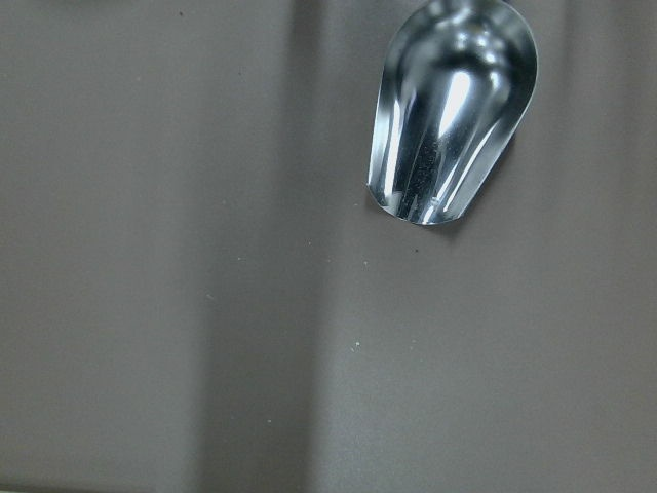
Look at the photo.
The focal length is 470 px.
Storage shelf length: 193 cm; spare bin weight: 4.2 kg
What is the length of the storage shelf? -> The storage shelf is 193 cm long.
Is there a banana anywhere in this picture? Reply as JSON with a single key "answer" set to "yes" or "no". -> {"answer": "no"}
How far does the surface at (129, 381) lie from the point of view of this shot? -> 0.361 m
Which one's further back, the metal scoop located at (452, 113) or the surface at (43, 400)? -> the surface at (43, 400)
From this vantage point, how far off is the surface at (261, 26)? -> 0.356 m
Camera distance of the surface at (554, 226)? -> 0.336 m
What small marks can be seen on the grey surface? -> It is dotted with tiny specks and crumbs.
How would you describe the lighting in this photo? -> The lighting is rather dim, with soft shadow bands falling across the surface.
